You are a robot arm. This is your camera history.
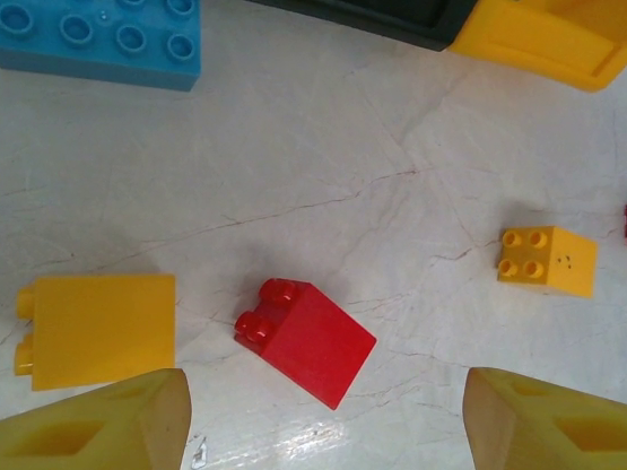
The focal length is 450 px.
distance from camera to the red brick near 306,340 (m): 0.162
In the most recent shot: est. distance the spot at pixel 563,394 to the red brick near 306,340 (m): 0.099
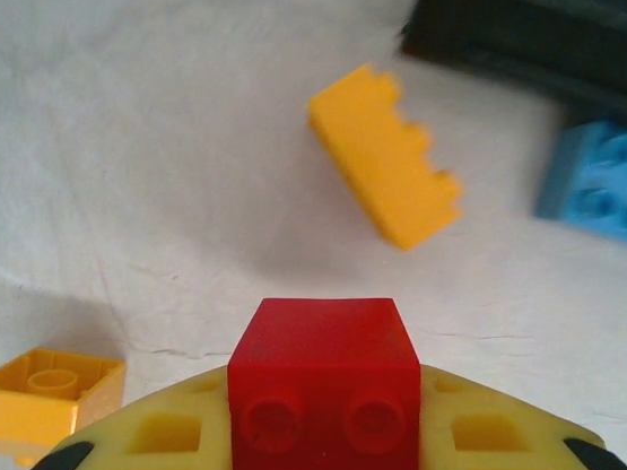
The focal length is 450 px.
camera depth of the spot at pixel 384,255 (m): 0.150
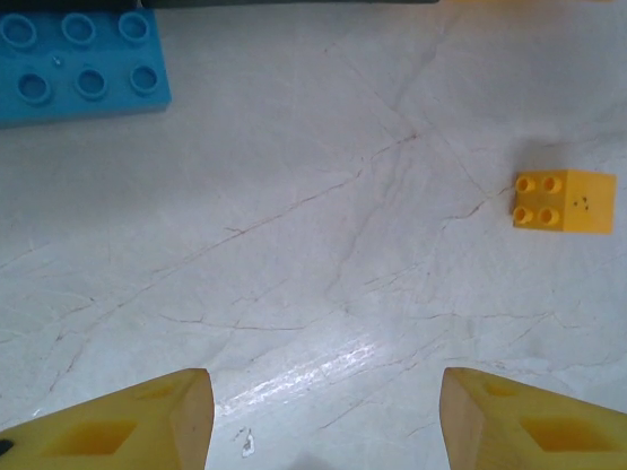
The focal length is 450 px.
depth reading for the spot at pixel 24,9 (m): 0.129
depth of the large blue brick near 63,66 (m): 0.137
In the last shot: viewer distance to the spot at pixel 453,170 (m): 0.226
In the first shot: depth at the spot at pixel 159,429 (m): 0.079
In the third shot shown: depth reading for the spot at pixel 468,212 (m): 0.232
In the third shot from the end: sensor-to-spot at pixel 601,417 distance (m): 0.069
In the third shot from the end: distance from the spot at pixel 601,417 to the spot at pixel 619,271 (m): 0.289
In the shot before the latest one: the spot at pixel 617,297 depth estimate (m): 0.152
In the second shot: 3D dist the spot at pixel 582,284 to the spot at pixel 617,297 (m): 0.014
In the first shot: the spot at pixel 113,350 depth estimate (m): 0.133
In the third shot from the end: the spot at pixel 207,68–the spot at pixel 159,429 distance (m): 0.145
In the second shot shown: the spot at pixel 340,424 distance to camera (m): 0.069
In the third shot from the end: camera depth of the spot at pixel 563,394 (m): 0.074
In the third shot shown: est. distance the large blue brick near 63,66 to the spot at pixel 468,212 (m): 0.190
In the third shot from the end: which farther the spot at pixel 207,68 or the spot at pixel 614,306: spot at pixel 614,306
